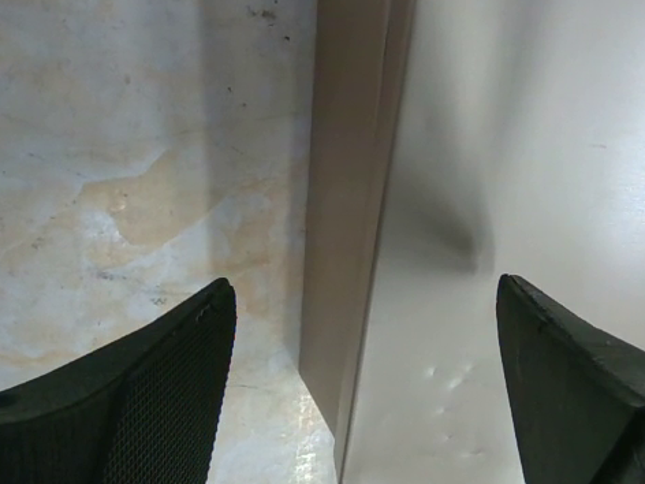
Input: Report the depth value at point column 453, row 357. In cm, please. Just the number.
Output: 16.6
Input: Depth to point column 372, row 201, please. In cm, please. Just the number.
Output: 14.3
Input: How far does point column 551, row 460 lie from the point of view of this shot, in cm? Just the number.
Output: 10.4
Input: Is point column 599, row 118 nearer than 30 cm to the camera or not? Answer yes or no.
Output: Yes.
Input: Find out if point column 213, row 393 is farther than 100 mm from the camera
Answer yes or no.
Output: Yes.
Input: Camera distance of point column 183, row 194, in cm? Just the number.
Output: 19.2
